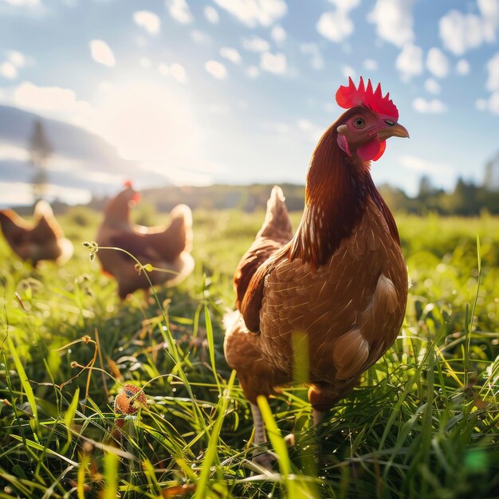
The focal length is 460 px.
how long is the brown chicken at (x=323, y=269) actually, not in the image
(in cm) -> 40.7 cm
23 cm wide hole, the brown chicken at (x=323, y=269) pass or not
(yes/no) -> yes
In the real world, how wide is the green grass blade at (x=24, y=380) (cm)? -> 0.7 cm
